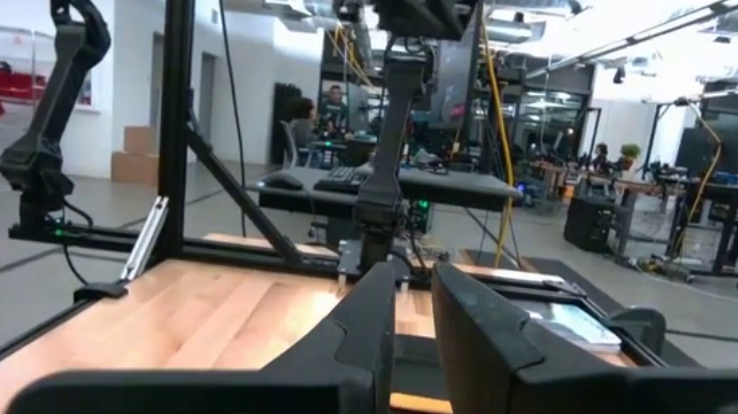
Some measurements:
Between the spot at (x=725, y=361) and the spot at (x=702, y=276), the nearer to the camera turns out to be the spot at (x=725, y=361).
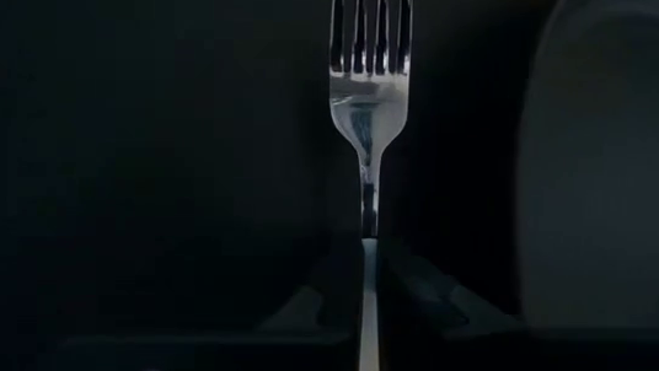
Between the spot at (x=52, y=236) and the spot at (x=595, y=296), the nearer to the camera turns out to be the spot at (x=52, y=236).
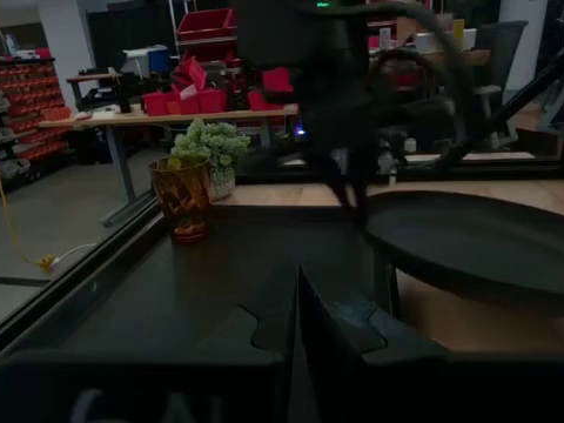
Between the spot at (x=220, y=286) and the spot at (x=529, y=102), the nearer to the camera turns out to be the spot at (x=220, y=286).
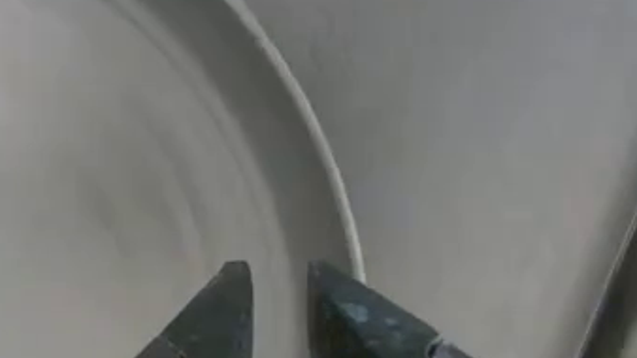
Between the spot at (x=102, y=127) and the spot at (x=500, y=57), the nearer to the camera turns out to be the spot at (x=102, y=127).
